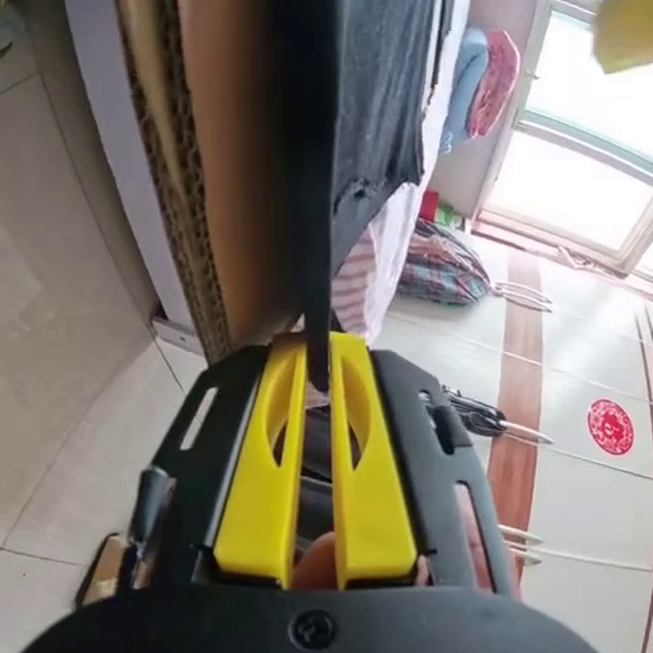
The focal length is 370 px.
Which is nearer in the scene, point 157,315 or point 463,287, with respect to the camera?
point 157,315

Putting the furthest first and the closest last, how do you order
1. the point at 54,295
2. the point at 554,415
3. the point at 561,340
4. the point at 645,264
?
the point at 645,264
the point at 561,340
the point at 554,415
the point at 54,295

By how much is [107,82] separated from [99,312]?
0.82m

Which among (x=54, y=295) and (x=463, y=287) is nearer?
(x=54, y=295)

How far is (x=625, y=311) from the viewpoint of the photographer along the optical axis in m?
3.19

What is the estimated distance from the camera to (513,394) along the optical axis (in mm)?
2584

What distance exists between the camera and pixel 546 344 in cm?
289.4

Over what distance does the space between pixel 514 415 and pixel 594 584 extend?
1295 mm

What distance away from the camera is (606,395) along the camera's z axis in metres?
2.55

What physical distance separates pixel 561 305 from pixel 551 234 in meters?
1.25

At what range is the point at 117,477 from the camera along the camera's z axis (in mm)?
1495

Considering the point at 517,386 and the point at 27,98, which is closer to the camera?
the point at 27,98

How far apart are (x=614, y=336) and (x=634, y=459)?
4.149 ft

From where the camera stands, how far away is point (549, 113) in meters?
3.06

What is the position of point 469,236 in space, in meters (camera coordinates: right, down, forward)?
(1.496, -0.949, 3.722)

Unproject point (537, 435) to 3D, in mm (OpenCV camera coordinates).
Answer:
(1498, 753, 2350)

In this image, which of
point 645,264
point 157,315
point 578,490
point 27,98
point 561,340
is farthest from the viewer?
point 645,264

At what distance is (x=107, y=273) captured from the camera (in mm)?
1182

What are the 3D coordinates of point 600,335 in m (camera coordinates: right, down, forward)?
(2.552, 0.059, 2.972)

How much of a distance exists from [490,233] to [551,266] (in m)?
0.80

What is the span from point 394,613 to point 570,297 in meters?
4.05

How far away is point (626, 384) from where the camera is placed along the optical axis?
8.552 feet

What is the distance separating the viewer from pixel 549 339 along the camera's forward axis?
292.4 cm
